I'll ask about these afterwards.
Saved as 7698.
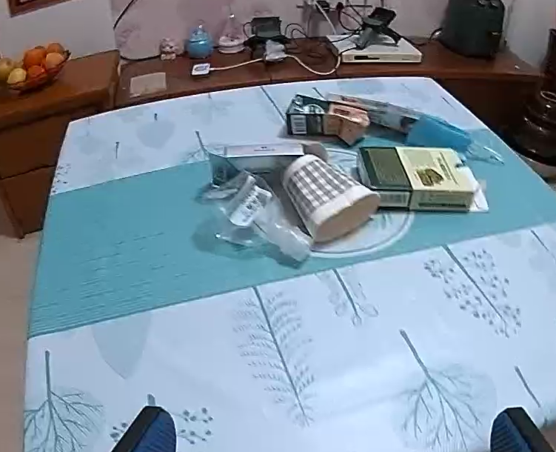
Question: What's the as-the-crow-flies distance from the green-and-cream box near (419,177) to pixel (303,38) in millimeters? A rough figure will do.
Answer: My estimate is 1469 millimeters.

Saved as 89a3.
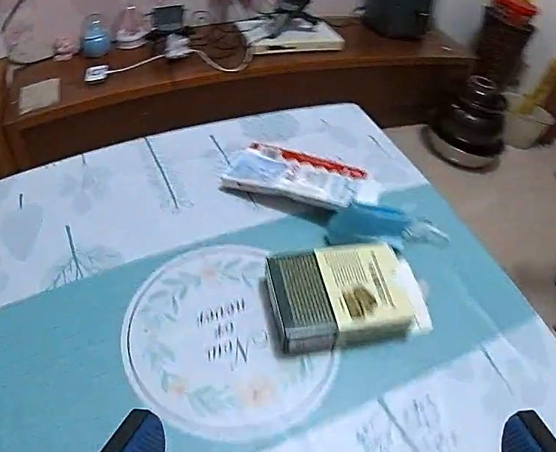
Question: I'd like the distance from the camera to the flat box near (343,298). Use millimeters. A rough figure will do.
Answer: 405 millimeters, roughly.

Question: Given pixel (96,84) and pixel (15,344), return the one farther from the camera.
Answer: Looks like pixel (96,84).

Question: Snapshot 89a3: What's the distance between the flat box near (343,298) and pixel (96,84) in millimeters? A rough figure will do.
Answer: Roughly 1180 millimeters in a straight line.

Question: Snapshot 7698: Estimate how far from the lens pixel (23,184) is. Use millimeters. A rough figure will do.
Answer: Somewhere near 1349 millimeters.

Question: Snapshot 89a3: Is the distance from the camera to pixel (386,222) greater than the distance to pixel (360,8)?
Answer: no

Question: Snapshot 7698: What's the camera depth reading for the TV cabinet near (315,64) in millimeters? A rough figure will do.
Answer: Looks like 1581 millimeters.

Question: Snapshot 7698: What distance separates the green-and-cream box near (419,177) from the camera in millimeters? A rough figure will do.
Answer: 509 millimeters or so.

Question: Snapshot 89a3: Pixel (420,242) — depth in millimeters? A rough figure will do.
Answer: Maybe 504 millimeters.

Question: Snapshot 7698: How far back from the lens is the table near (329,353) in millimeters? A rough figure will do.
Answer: Its depth is about 370 millimeters.

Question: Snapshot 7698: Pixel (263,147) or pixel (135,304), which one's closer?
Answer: The nearer one is pixel (135,304).

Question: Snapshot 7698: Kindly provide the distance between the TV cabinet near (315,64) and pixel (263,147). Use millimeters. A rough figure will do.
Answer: Straight line: 1195 millimeters.

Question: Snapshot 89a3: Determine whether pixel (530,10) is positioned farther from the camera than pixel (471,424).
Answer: yes

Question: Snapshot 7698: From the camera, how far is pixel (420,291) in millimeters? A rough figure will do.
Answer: Around 419 millimeters.

